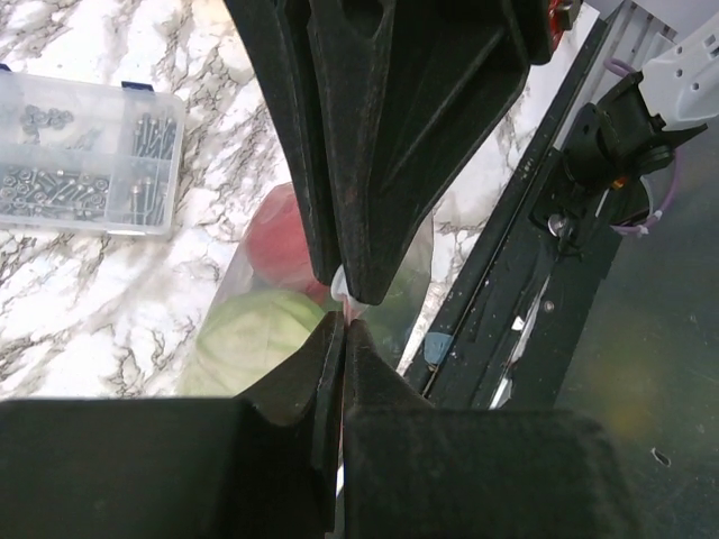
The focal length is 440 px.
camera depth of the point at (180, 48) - 47 cm
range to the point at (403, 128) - 11 cm
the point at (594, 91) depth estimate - 58 cm
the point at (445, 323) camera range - 45 cm
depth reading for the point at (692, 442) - 48 cm
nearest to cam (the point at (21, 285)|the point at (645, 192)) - The point at (21, 285)
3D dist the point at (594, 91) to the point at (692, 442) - 45 cm
